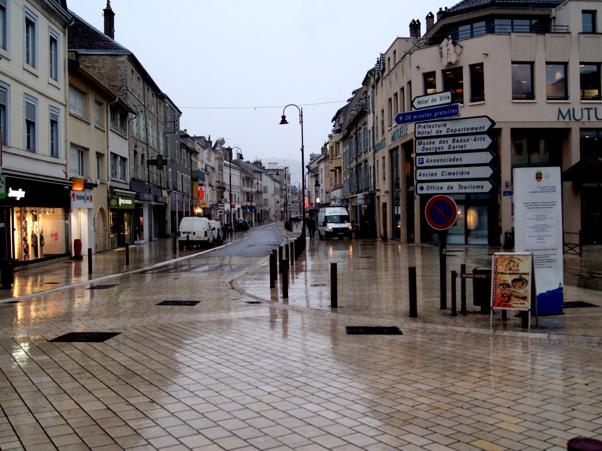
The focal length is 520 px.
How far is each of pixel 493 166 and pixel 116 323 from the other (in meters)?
7.27

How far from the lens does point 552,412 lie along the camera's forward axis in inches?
182

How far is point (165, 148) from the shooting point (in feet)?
155

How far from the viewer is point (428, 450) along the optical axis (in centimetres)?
387

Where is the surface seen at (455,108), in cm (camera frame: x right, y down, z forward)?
(273, -207, 930)

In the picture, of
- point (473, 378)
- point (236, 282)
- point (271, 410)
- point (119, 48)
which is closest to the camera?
point (271, 410)

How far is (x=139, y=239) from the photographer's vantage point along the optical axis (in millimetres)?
37225

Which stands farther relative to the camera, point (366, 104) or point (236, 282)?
point (366, 104)

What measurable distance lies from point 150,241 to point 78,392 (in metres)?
36.1

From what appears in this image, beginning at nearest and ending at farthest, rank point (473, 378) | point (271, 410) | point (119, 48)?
point (271, 410) → point (473, 378) → point (119, 48)

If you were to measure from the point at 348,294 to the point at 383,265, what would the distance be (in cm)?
667

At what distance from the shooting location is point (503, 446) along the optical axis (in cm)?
393

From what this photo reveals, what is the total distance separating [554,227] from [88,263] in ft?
47.8

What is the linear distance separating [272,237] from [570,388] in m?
40.4

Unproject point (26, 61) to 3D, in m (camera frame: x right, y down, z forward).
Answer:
(-10.15, -6.07, 19.23)

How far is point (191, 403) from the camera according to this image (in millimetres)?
4881

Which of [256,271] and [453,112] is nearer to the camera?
[453,112]

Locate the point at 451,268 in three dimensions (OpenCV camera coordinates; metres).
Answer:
(4.87, 1.40, 17.07)

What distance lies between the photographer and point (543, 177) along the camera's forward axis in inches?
343

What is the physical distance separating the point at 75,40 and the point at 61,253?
17684mm

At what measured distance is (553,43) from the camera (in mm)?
26500

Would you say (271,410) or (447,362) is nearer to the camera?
(271,410)

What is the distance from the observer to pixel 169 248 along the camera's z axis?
31211 mm
